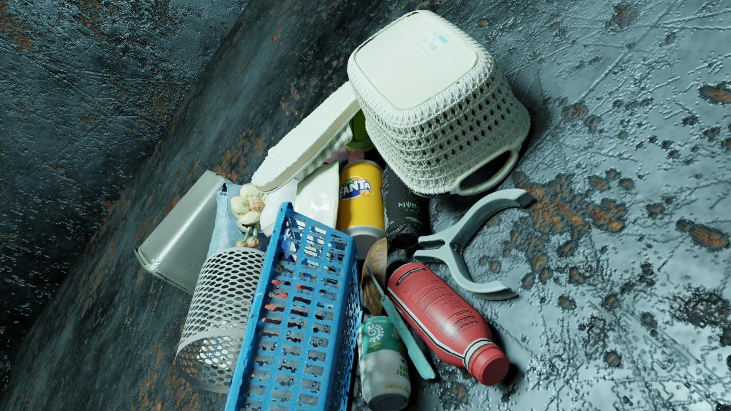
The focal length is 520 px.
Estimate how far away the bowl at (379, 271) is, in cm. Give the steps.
Edges: (382, 237), (375, 315)
Real size across the view ≈ 10.0 cm
Apparent size = √((382 - 375)² + (315 - 237)²) = 78 px
Depth = focal length · real size / apparent size = 520 · 10.0 / 78 = 66.7 cm
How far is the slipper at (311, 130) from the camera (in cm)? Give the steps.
Edges: (259, 190), (358, 101)
Real size across the view ≈ 20.4 cm
Apparent size = √((358 - 259)² + (190 - 101)²) = 133 px
Depth = focal length · real size / apparent size = 520 · 20.4 / 133 = 79.8 cm
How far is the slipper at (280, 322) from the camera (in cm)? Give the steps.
Edges: (302, 284), (260, 366)
Real size across the view ≈ 12.6 cm
Apparent size = √((302 - 260)² + (366 - 284)²) = 92 px
Depth = focal length · real size / apparent size = 520 · 12.6 / 92 = 71.2 cm
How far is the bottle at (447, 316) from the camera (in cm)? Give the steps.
Edges: (394, 271), (502, 379)
Real size across the view ≈ 16.3 cm
Apparent size = √((502 - 394)² + (379 - 271)²) = 153 px
Depth = focal length · real size / apparent size = 520 · 16.3 / 153 = 55.4 cm
